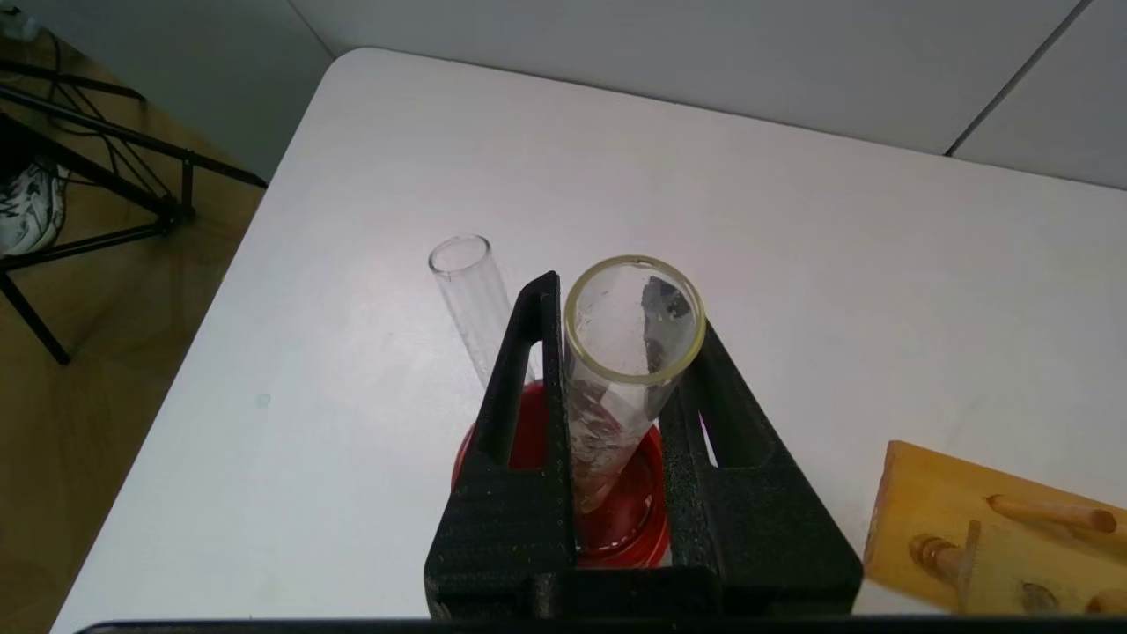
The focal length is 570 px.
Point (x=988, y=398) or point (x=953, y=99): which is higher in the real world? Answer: Of point (x=988, y=398) and point (x=953, y=99), point (x=953, y=99) is higher.
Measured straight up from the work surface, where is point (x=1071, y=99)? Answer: Point (x=1071, y=99) is 0.059 metres above the work surface.
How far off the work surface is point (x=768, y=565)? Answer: Measured up from the work surface, point (x=768, y=565) is at 0.227 metres.
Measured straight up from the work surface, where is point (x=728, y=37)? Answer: Measured up from the work surface, point (x=728, y=37) is at 0.062 metres.
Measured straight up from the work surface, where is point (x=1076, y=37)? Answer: Point (x=1076, y=37) is 0.091 metres above the work surface.
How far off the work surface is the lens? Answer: The camera is 0.304 metres above the work surface.
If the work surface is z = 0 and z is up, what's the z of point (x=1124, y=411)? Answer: Relative to the work surface, the height of point (x=1124, y=411) is 0.000 metres.
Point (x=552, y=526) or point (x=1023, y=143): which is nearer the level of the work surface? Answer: Of point (x=552, y=526) and point (x=1023, y=143), point (x=1023, y=143) is lower.
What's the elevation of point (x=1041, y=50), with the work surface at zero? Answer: Point (x=1041, y=50) is 0.083 metres above the work surface.
